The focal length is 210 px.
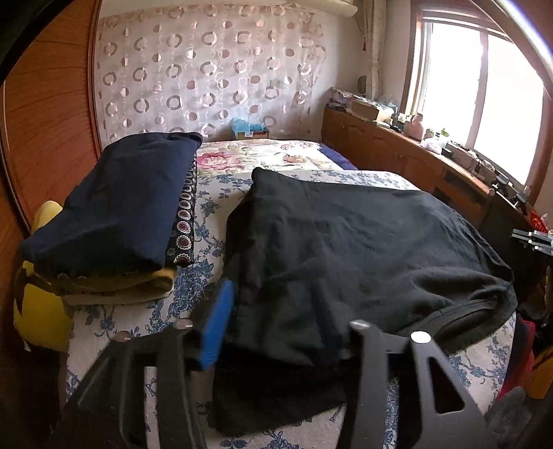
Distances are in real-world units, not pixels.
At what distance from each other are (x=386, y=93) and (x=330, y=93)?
623 mm

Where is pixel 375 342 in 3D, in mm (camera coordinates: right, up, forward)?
(37, -39, 64)

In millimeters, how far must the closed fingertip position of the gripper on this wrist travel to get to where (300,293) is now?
46

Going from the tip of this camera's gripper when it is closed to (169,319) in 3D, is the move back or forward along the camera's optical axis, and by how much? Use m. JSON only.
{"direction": "forward", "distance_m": 0.027}

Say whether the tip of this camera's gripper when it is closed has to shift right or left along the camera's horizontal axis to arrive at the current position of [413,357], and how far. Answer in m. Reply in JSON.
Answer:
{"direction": "right", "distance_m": 0.048}

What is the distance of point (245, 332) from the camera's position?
5.62 inches

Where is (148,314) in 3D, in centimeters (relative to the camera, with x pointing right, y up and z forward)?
(-10.7, -7.1, 15.6)

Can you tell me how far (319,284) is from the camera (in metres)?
0.175

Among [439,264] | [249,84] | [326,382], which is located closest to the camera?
[326,382]

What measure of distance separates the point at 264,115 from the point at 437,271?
211.9cm

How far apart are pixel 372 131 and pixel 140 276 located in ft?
6.404

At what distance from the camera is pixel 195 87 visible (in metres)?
1.517

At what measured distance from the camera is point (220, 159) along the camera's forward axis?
44.37 inches

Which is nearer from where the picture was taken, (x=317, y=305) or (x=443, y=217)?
(x=317, y=305)

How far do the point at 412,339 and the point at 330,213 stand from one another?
249 millimetres

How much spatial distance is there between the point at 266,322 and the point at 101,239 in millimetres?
139

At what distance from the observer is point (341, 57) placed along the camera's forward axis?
5.460 ft

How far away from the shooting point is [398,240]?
27.2cm

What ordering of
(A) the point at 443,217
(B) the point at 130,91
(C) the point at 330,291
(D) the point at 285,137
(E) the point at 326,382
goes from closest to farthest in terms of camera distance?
(E) the point at 326,382
(C) the point at 330,291
(A) the point at 443,217
(B) the point at 130,91
(D) the point at 285,137

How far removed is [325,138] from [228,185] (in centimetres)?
218.7

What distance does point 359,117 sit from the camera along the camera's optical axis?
66.39 inches

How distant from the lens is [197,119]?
1.721 metres

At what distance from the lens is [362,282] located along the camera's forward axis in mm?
196

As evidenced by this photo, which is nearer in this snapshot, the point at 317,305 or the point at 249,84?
the point at 317,305

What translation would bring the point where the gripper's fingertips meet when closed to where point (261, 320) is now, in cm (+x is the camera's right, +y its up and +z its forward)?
(-0.7, -3.0, 2.2)

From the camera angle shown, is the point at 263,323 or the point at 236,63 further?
the point at 236,63

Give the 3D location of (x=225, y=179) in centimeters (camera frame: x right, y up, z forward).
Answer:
(-8.1, 9.5, 36.5)
